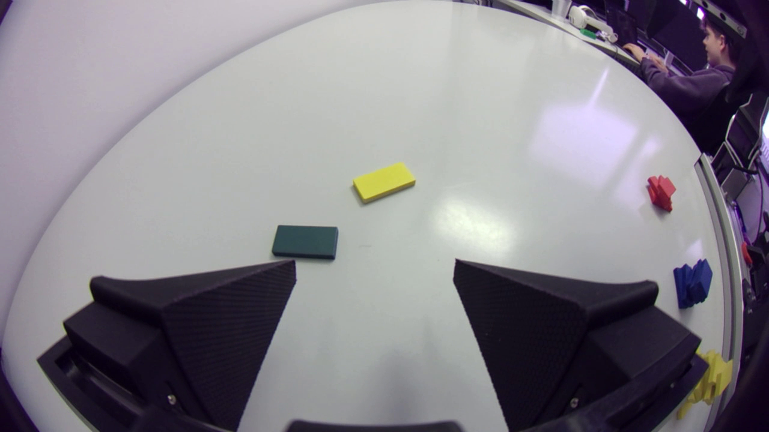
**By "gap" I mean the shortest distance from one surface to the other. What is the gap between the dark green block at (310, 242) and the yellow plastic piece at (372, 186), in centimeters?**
2.9

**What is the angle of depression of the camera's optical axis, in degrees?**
56

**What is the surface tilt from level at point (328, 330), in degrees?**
0

